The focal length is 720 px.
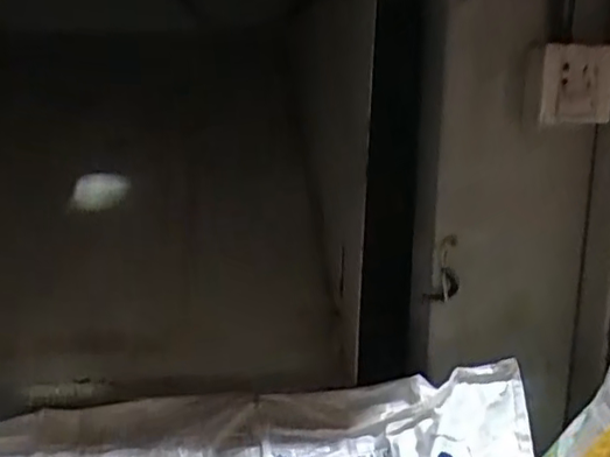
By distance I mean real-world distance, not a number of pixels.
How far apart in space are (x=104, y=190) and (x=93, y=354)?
31.5 centimetres

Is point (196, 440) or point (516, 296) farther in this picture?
point (516, 296)

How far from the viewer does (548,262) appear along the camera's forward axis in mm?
902

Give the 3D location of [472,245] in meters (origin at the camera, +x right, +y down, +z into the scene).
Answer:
(0.206, 0.021, 0.880)

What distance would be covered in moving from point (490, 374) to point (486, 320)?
0.084 meters

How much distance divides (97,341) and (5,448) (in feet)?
0.616

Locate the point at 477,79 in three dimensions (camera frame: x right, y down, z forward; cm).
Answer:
(20.3, -17.5, 84.3)

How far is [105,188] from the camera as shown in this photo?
1.150m

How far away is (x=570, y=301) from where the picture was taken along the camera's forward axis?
0.914 meters

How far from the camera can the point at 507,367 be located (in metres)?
0.841

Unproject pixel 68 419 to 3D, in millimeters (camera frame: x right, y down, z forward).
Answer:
(-268, 216, 813)

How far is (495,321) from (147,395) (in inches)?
17.38

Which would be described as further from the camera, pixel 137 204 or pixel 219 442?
pixel 137 204

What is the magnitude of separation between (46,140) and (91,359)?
37.5cm

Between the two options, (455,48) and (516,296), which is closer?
(455,48)

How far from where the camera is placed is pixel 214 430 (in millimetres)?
819

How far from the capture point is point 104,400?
856mm

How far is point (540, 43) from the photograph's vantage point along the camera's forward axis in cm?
89.6

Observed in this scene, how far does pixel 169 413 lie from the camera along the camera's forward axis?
82.9 cm

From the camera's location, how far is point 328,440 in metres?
0.833

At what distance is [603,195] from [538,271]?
4.83 inches
